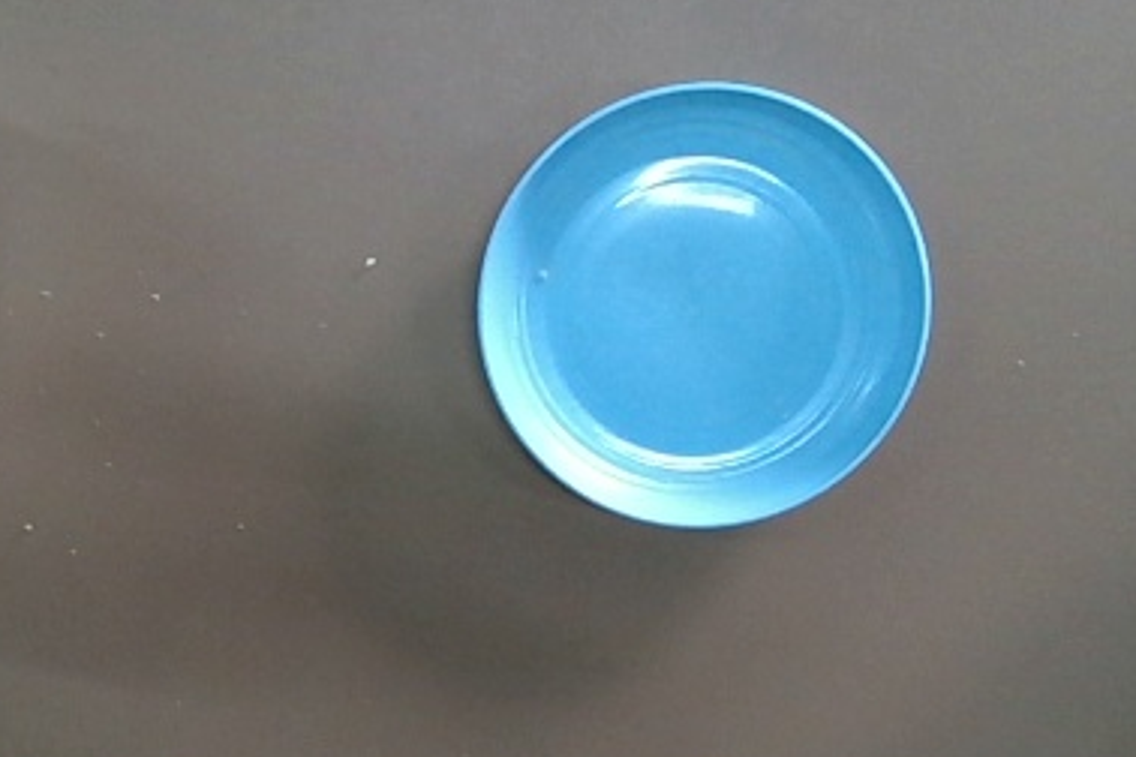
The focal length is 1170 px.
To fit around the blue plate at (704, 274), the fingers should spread 8 in.
